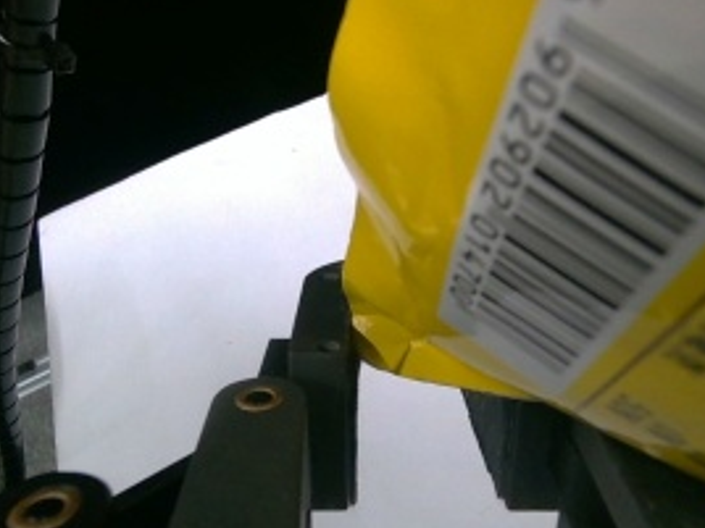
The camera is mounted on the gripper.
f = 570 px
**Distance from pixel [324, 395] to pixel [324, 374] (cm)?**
0.3 centimeters.

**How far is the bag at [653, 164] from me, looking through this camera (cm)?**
4.4 centimeters.

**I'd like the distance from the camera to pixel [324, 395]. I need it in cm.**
8.0 centimeters.

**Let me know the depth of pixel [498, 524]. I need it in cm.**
19.3 centimeters.

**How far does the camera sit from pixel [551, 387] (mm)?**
63 millimeters.

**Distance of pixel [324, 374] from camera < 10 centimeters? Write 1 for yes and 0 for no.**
1

